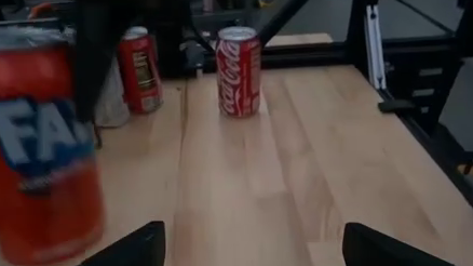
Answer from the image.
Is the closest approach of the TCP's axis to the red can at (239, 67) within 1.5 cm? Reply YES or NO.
NO
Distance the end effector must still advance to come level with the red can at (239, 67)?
42.4 cm
